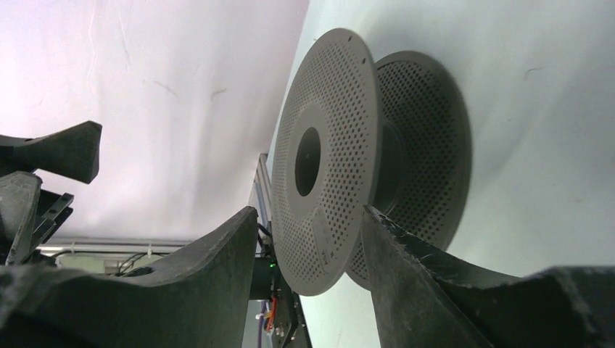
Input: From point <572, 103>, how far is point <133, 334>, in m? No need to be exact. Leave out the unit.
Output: 0.18
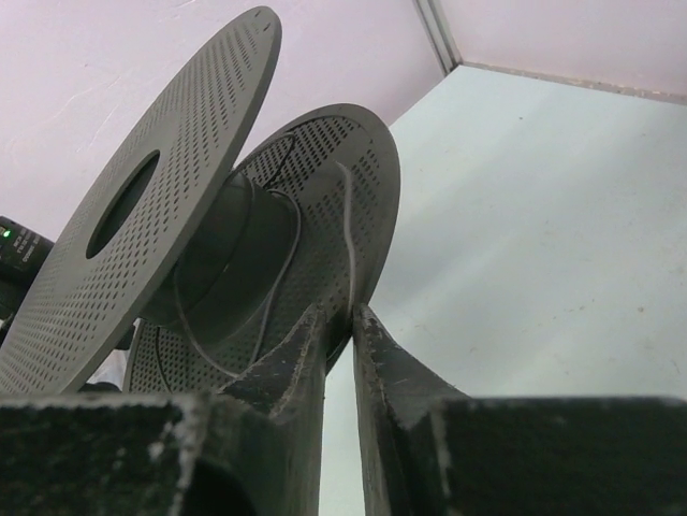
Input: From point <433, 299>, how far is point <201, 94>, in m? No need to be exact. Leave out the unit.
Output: 0.41
